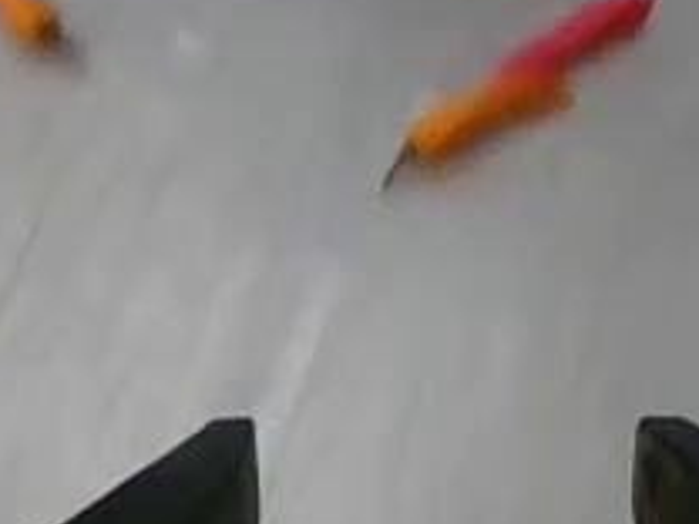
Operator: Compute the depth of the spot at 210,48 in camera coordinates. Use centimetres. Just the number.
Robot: 33
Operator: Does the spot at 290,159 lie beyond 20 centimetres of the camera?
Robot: yes
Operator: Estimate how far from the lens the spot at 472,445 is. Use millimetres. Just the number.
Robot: 285
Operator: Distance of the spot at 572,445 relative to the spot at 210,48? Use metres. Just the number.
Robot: 0.16
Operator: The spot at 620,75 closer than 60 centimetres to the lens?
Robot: yes
